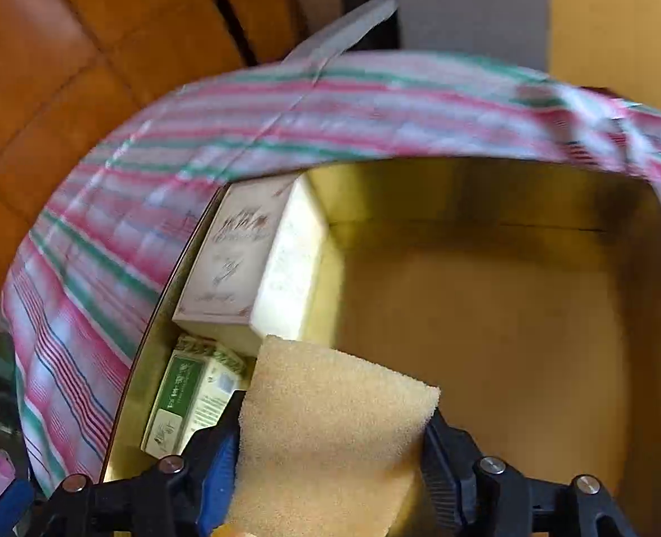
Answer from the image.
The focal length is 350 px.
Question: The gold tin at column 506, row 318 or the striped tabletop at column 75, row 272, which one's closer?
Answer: gold tin

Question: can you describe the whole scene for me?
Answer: a gripper is holding a tan, spongy-looking piece over an open gold container with two small boxes along its left side. the container sits on a pink, white and green striped cloth, and orange-brown floor tiles show in the top left corner.

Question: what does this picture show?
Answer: it shows black gripper jaws holding a soft-looking beige piece above a mostly empty gold container with a couple of small cartons in it.

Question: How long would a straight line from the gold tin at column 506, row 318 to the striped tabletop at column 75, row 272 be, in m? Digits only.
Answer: 0.404

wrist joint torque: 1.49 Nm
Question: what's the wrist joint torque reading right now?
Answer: 1.49 Nm

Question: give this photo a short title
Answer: gripper holding a spongy tan piece over a gold container.

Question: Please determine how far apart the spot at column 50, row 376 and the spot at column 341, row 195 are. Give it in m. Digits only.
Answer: 0.319

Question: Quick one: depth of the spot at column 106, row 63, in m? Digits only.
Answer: 0.585

